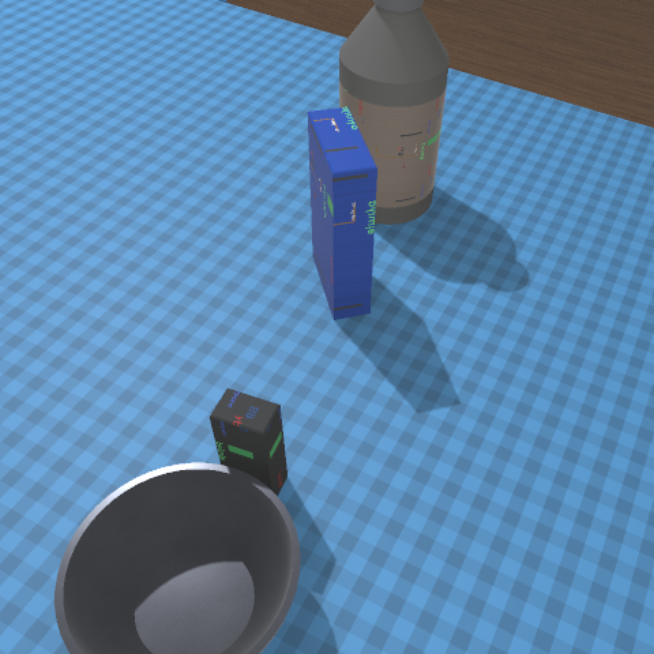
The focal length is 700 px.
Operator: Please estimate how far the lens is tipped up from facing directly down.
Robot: around 42 deg
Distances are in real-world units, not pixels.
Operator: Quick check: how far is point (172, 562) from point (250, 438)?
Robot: around 73mm
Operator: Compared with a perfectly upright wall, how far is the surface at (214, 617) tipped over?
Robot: around 90 deg
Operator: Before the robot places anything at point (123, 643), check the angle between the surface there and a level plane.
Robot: around 58 deg
